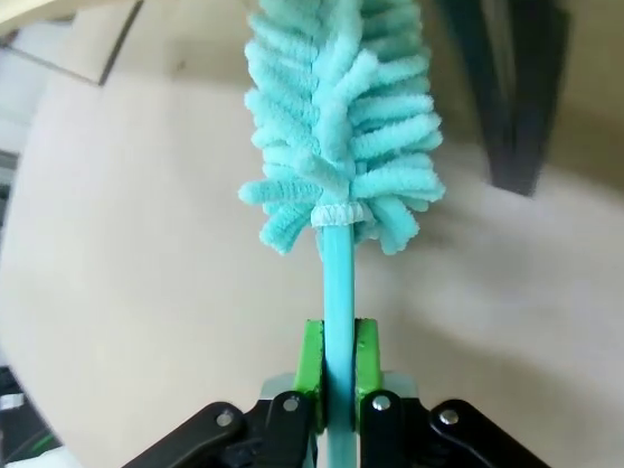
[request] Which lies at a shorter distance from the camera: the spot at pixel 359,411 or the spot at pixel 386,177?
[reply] the spot at pixel 359,411
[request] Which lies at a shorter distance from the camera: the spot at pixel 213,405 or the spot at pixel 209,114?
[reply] the spot at pixel 213,405
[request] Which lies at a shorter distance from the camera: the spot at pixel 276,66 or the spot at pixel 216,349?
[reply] the spot at pixel 276,66
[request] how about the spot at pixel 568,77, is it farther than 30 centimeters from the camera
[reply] no
